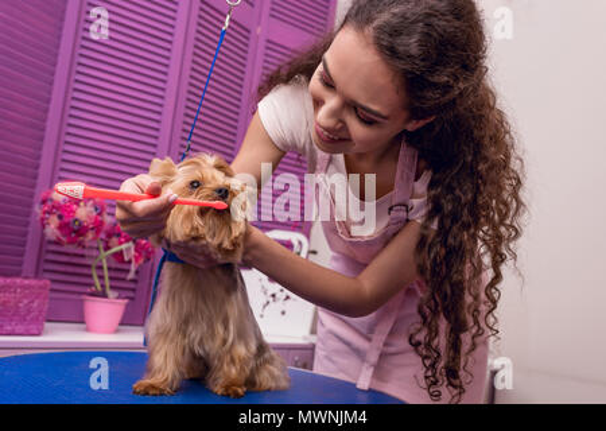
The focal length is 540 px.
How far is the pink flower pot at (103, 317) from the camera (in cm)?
224.6
